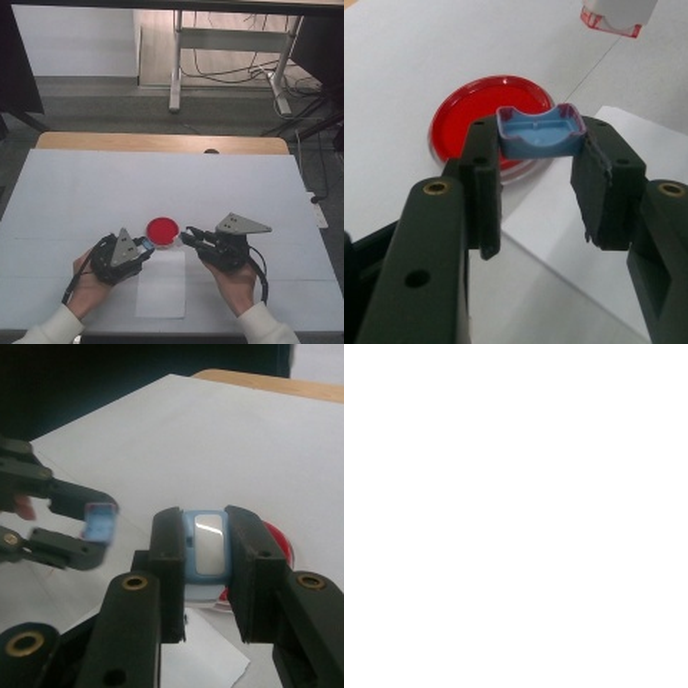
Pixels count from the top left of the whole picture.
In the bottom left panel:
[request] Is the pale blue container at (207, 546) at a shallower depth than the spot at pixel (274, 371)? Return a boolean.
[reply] true
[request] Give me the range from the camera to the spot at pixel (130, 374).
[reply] 98.2 cm
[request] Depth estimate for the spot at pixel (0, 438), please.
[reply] 18.2 cm
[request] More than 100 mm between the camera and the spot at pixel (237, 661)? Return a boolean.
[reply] true
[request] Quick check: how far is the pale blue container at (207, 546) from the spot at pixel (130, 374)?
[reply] 101.1 cm
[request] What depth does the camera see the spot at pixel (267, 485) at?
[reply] 29.0 cm
